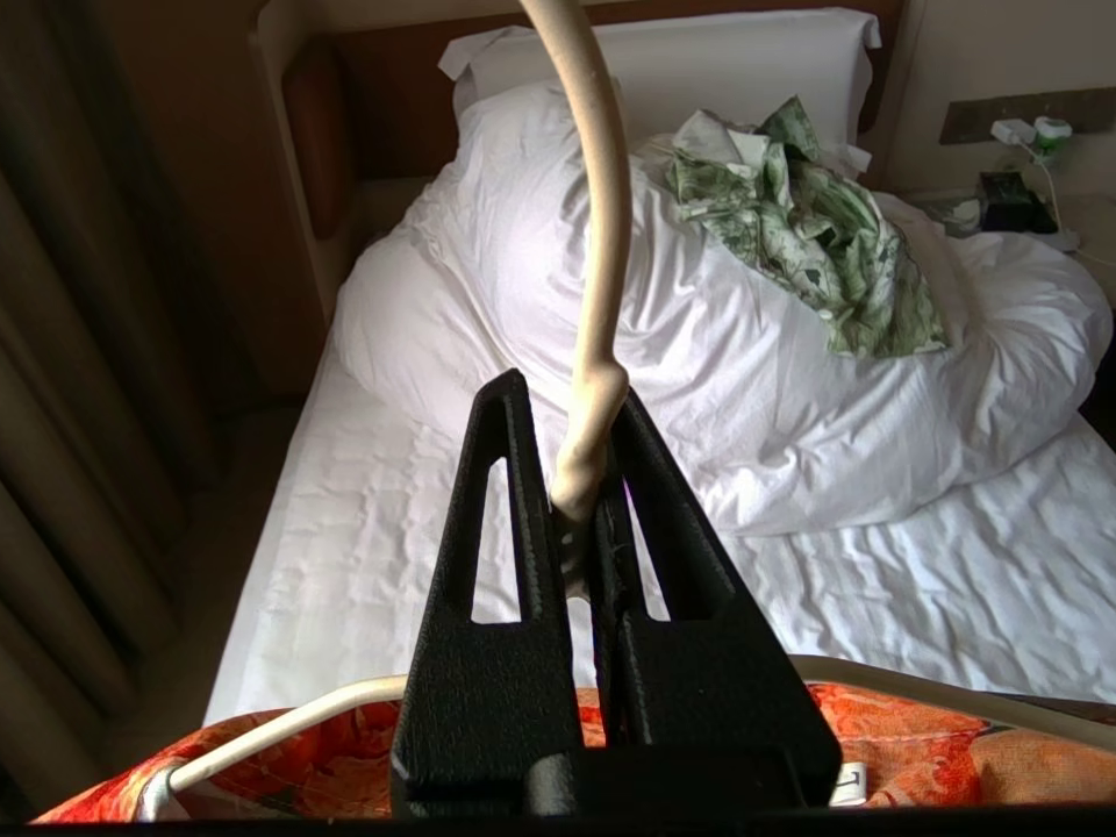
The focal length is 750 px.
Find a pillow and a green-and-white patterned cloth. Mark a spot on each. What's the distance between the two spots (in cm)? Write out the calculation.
Pillow: at (823, 440), depth: about 92.0 cm
Green-and-white patterned cloth: at (802, 224), depth: about 89.7 cm
Offset in the image plane: about 26.1 cm
Depth offset = 92.0 - 89.7 = 2.3 cm
Distance = sqrt(offset in the image plane^2 + depth offset^2) = sqrt(26.1^2 + 2.3^2) = 26.2 cm
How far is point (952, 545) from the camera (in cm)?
91.3
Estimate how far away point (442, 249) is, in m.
1.187
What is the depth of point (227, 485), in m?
1.995
